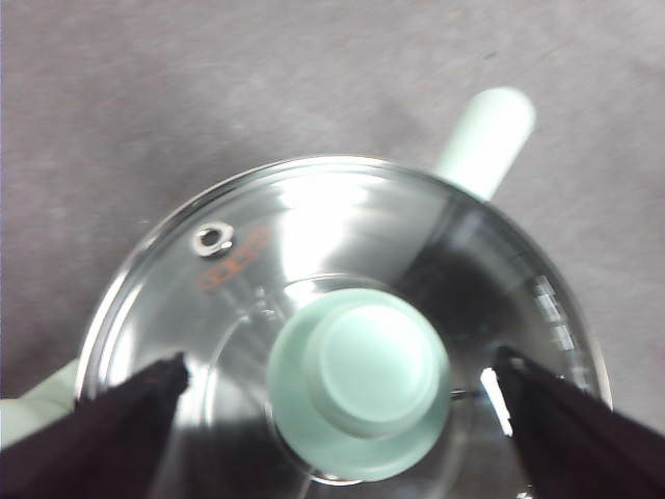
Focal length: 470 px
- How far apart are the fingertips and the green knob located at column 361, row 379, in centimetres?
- Approximately 1.9 centimetres
